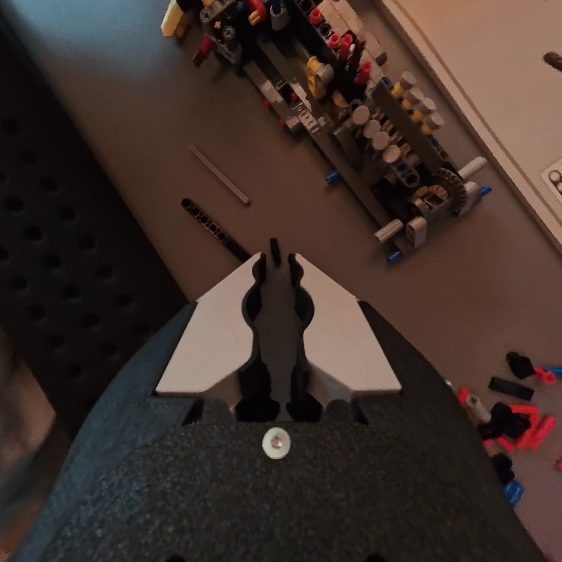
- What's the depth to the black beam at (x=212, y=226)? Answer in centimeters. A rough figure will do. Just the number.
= 16
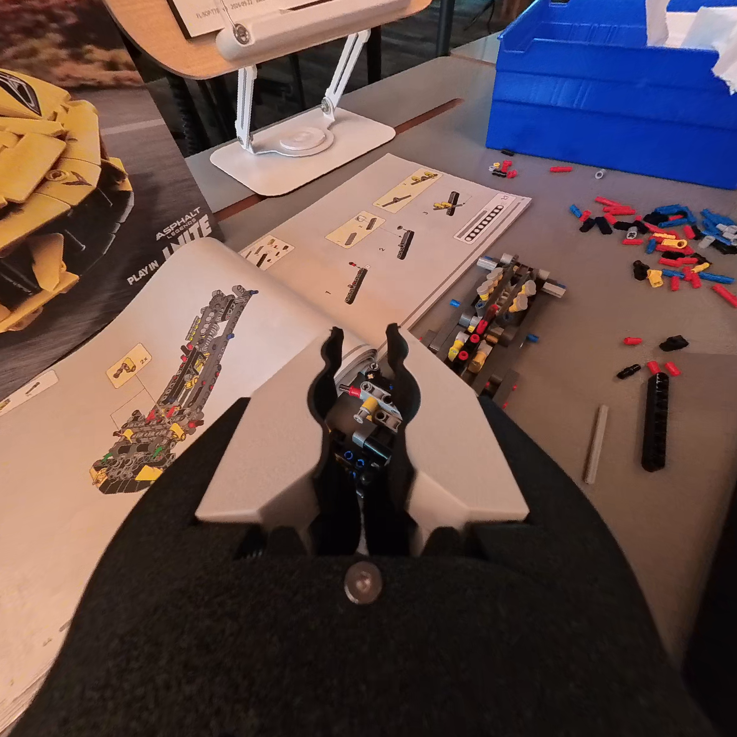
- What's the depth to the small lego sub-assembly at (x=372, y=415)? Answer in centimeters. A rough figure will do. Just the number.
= 19
